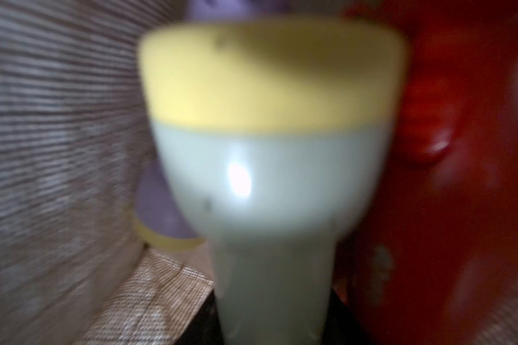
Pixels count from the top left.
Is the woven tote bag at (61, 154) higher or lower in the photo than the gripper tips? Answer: higher
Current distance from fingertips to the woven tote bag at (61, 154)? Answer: ~9.3 centimetres
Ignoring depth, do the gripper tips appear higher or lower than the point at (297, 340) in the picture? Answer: higher
